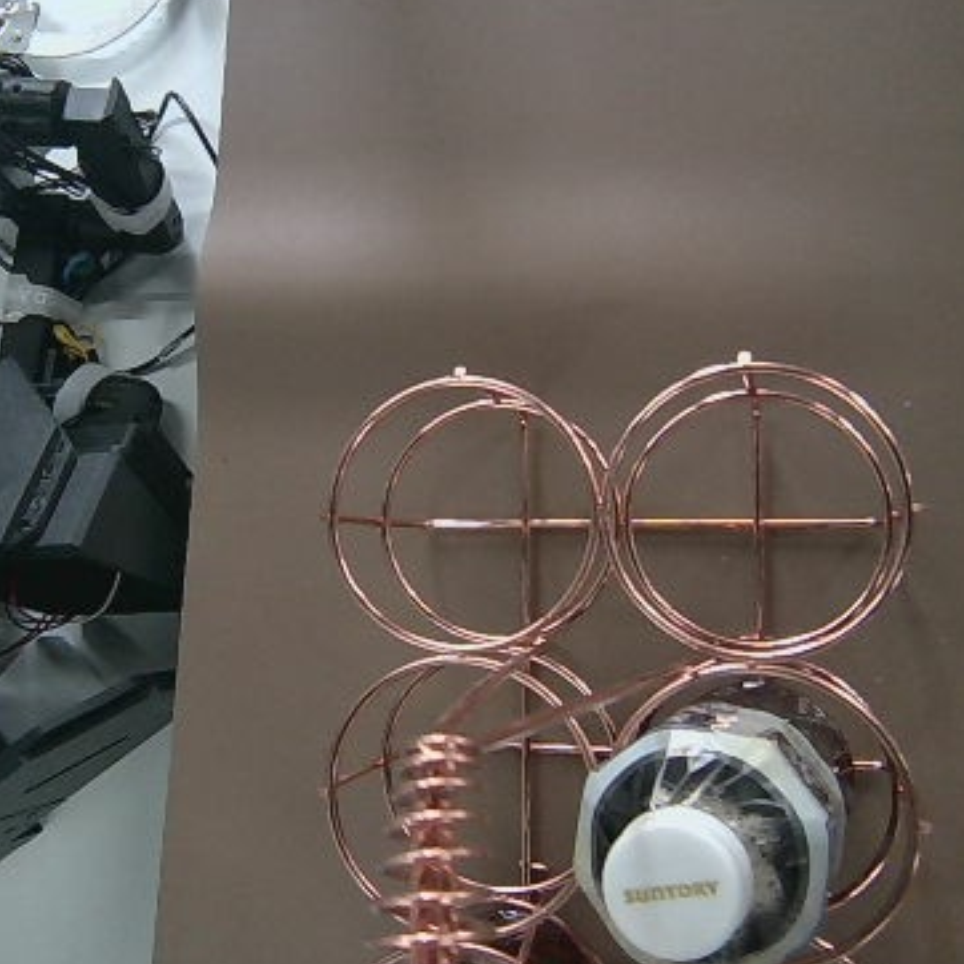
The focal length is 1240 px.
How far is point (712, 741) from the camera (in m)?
0.30
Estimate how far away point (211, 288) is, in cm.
54.4
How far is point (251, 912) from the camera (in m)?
0.51
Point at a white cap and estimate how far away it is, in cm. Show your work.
Pixel: (675, 872)
Edges: (623, 938), (731, 830)
Size in the image = √((731 − 623)² + (938 − 830)²) = 153 px
Actual size ≈ 3.3 cm
Distance = focal length × actual size / size in the image = 1240 × 3.3 / 153 = 26.7 cm
